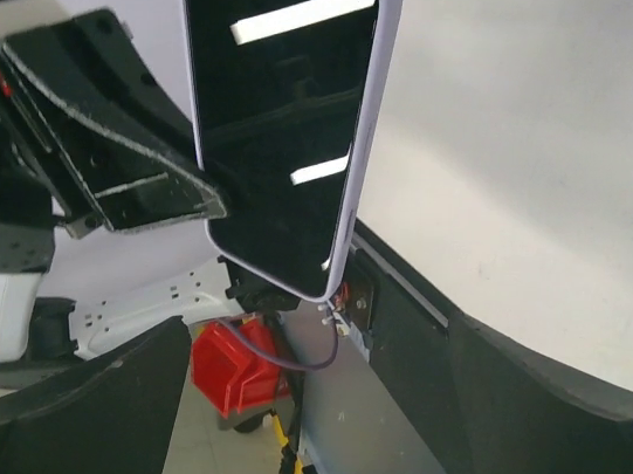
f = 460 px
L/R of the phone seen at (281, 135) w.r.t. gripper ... left
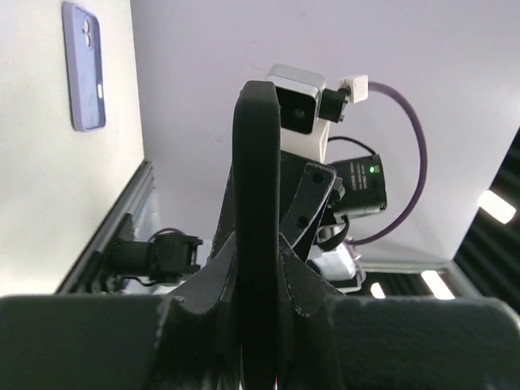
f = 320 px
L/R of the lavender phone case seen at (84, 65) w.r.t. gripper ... left
